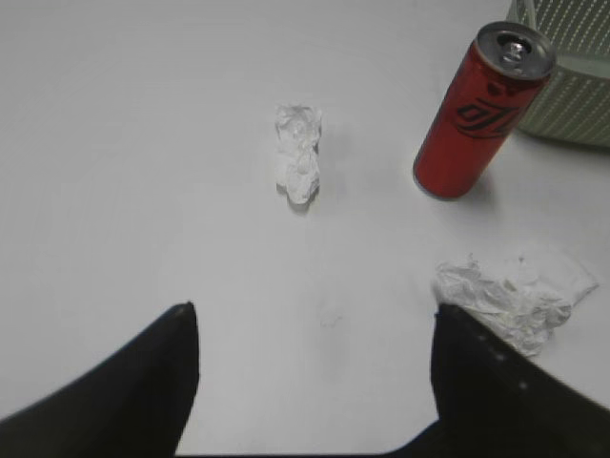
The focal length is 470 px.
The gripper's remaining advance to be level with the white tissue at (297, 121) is 32cm.
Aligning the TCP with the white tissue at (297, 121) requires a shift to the left.
